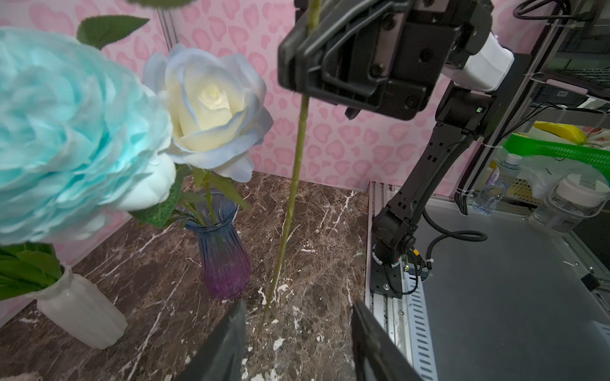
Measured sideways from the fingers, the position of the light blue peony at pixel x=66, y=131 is 7.5 cm to the left.
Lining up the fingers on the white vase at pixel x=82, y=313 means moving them 34.8 cm to the left and 23.5 cm down.
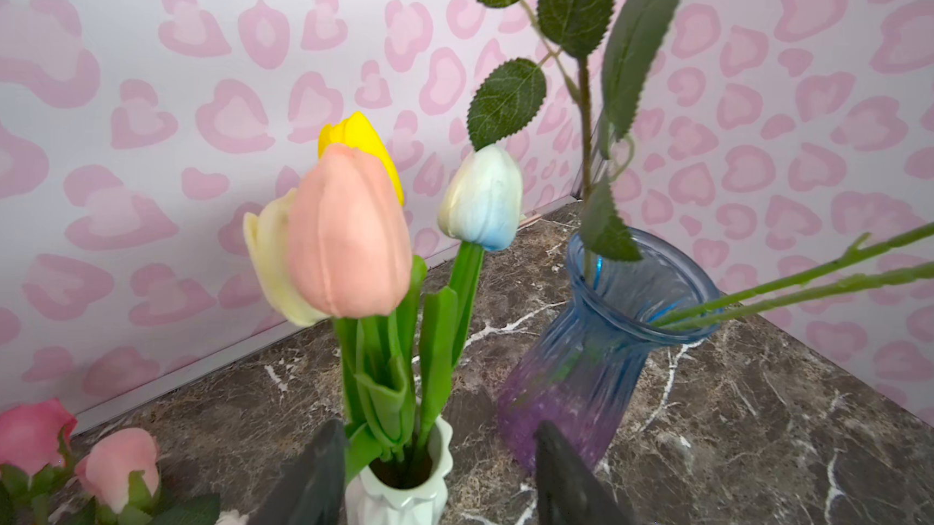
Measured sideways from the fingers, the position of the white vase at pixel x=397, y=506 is 1.9 cm to the left.
